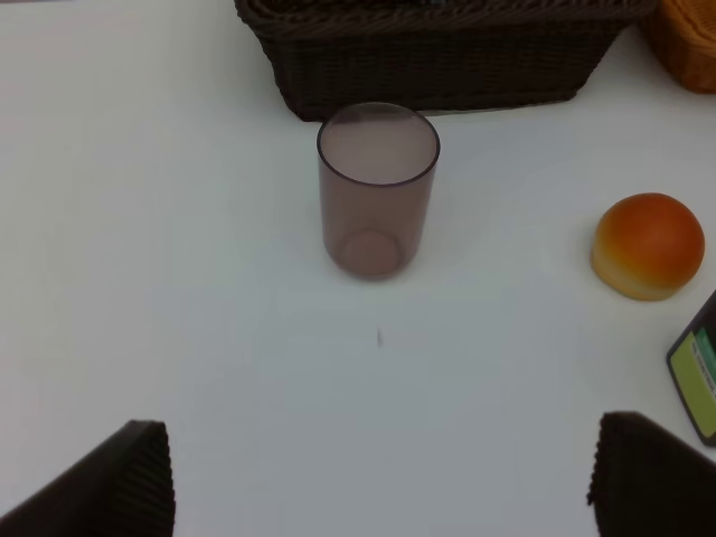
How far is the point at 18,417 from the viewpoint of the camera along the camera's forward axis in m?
0.367

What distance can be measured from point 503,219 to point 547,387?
0.130 m

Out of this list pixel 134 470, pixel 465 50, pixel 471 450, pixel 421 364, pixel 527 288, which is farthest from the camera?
pixel 465 50

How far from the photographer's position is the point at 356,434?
1.213ft

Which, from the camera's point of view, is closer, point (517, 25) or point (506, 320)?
point (506, 320)

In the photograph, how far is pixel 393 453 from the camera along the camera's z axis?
0.364 meters

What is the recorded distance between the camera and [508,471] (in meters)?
0.362

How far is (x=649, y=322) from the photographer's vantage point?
42.5cm

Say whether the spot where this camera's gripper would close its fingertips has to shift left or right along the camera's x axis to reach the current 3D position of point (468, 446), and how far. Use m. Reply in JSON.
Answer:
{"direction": "right", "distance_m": 0.053}

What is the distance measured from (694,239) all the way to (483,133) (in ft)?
0.596

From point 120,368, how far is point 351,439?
0.138 metres

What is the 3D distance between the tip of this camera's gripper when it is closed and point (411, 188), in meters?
0.246

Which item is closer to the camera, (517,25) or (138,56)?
(517,25)

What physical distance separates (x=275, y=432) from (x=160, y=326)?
3.92 inches

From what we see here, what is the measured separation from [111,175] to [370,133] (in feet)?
0.660

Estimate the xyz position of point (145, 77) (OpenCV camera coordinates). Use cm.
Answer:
(-17.3, -15.6, 54.4)

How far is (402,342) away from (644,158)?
25.3cm

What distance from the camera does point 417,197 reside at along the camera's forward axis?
14.56 inches

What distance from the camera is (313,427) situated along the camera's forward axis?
37.1 centimetres

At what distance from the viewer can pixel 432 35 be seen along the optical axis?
0.458 m

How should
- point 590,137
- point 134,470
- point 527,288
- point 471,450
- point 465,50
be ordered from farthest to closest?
point 590,137, point 465,50, point 527,288, point 471,450, point 134,470

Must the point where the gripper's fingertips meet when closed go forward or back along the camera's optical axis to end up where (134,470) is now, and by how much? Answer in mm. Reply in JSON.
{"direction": "back", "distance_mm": 18}

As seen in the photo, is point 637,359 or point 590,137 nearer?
point 637,359

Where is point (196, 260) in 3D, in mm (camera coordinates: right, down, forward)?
(-108, -9, 439)

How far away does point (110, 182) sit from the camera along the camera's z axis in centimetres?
47.5

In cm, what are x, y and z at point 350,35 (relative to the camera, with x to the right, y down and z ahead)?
(-0.8, -15.3, 43.8)

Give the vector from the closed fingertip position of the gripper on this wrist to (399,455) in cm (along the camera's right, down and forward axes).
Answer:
(1.6, 6.7, 24.0)
